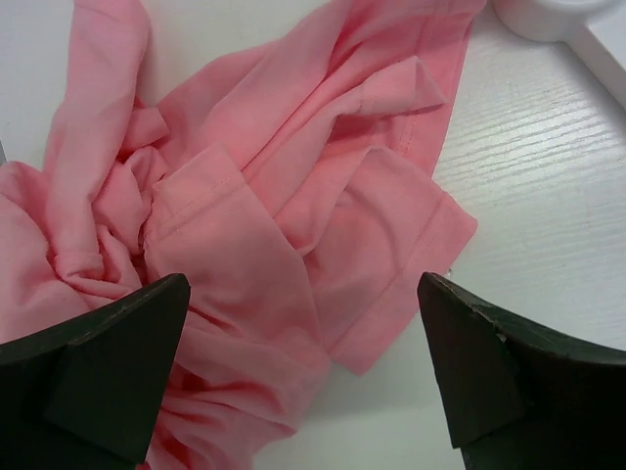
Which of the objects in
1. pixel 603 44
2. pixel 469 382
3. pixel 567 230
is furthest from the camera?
pixel 567 230

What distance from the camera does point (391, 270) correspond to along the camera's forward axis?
0.202m

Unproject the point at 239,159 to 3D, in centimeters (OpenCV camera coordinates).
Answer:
(-4.0, -4.2, 20.5)

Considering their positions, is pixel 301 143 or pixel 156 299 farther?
pixel 301 143

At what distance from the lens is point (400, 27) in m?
0.191

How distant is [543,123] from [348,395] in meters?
0.179

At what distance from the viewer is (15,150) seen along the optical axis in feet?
0.879

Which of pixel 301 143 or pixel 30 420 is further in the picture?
pixel 301 143

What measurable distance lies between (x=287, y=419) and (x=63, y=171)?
18.0 centimetres

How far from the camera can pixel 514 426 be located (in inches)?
3.05

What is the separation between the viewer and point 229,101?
204 mm

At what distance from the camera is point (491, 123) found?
194mm

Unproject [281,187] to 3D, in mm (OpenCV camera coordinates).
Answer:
(-18, -27, 204)

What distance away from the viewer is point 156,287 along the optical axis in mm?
128

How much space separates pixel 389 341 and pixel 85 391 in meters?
0.159

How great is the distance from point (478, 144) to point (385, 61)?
65 mm

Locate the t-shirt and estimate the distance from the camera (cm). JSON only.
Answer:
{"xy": [284, 196], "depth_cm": 20.5}

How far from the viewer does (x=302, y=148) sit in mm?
200
